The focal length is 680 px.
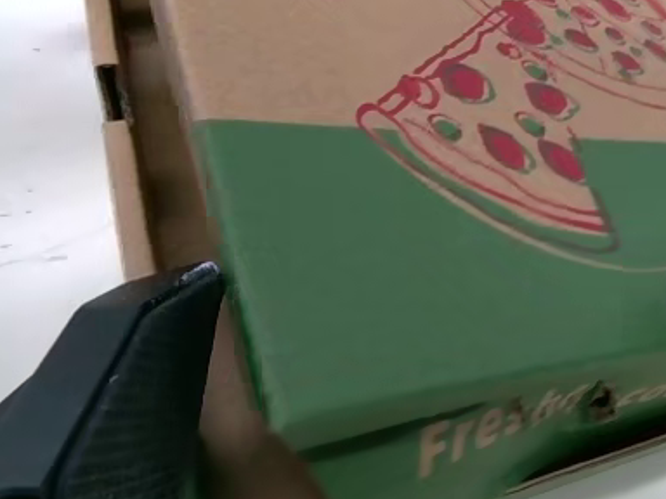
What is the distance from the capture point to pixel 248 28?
0.120 metres

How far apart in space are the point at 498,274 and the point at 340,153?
0.100ft

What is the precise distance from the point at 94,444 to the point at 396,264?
45 millimetres

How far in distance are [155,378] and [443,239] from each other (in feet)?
0.147

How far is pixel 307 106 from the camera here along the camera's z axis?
0.111 meters

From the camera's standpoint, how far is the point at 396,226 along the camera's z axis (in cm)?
9.9

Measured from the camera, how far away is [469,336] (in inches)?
3.53

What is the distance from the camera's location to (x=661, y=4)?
0.190 metres

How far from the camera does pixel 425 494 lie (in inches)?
4.17

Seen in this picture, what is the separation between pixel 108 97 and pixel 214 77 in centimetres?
3.5

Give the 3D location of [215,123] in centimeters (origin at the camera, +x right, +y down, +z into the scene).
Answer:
(-1.7, -1.9, 10.2)

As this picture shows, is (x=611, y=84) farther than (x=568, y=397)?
Yes

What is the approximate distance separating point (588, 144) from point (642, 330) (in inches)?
1.72

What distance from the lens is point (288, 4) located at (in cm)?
12.9

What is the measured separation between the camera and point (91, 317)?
7.7 cm

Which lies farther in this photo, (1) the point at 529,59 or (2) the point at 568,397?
(1) the point at 529,59

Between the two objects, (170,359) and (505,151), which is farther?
(505,151)

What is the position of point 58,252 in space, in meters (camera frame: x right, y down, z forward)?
(-0.066, 0.000, 0.169)

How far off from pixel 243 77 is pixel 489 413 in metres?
0.065

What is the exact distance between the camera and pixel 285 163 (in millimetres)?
101

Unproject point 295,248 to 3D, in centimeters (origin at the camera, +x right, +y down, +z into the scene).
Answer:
(-0.5, 0.0, 9.2)
